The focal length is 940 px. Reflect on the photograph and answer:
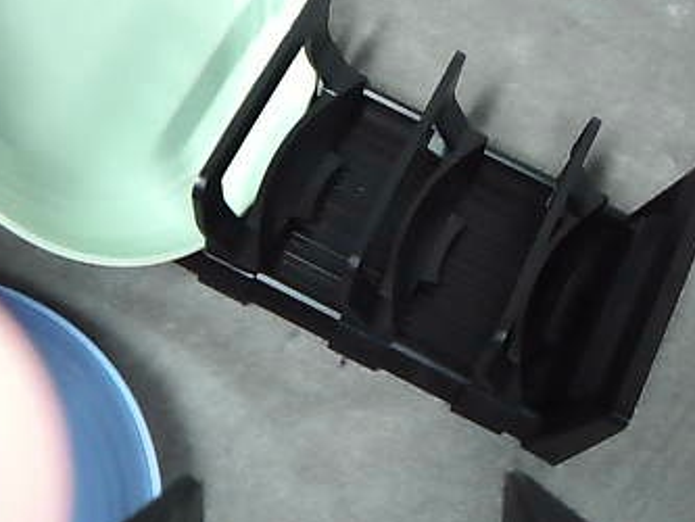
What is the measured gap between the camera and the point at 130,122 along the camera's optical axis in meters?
0.38

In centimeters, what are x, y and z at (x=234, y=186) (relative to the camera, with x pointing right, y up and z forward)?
(-4.7, 3.1, 39.2)

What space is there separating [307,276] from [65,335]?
10.1 cm

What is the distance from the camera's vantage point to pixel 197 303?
397 mm

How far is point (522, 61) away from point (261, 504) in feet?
0.81

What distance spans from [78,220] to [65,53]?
63 millimetres

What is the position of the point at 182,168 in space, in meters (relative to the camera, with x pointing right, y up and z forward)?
(-0.069, 0.039, 0.393)

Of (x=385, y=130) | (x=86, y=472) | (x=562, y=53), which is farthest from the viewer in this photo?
(x=562, y=53)

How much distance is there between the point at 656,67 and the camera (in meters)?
0.47

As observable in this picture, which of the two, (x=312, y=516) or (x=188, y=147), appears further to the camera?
(x=188, y=147)

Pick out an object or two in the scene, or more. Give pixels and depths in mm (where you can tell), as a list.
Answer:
- green plate (74, 13): 354 mm
- blue plate (97, 412): 359 mm
- black dish rack (504, 272)

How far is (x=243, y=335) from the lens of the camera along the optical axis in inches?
15.54

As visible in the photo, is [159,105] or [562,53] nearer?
[159,105]

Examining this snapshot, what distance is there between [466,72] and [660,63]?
100mm

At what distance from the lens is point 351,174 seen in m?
0.42

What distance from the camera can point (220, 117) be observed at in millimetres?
408

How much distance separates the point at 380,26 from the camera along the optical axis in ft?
1.51

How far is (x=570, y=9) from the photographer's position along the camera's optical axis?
0.48 metres
